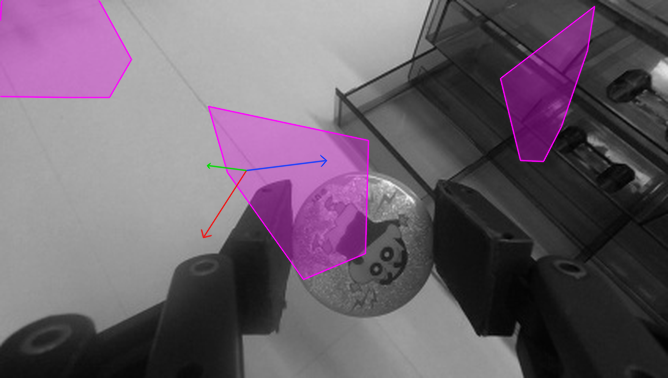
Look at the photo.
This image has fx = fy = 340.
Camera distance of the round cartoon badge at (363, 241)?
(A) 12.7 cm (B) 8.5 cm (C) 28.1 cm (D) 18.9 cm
B
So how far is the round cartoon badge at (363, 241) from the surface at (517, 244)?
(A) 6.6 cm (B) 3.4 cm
B
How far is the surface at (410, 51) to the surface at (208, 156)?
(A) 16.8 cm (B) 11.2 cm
A
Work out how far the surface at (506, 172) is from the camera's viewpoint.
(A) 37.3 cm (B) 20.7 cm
B
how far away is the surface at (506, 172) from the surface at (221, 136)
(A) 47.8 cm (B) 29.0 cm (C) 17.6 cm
C
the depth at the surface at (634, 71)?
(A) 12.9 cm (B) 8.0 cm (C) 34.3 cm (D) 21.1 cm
A
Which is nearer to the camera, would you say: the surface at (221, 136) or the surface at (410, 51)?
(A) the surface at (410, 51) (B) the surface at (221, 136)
B
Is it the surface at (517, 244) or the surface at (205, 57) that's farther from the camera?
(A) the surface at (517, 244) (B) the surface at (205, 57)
B
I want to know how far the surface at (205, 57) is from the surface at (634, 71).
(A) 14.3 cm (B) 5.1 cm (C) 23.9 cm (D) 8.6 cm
C
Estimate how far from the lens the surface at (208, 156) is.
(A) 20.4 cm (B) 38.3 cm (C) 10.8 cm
A
